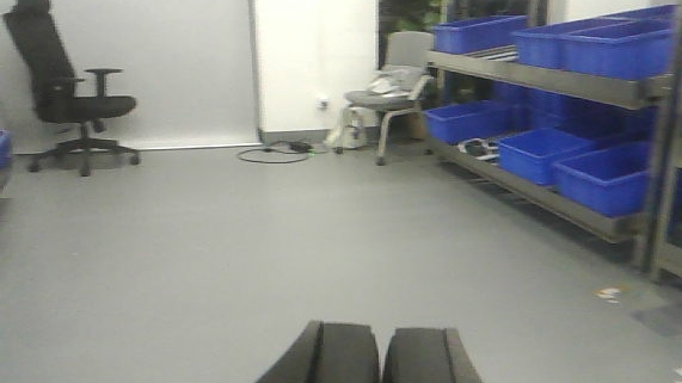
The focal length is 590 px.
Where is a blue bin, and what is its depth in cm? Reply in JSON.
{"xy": [598, 189], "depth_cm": 241.0}
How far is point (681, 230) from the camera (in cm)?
230.1
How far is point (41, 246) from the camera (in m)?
2.79
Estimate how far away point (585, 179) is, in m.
2.48
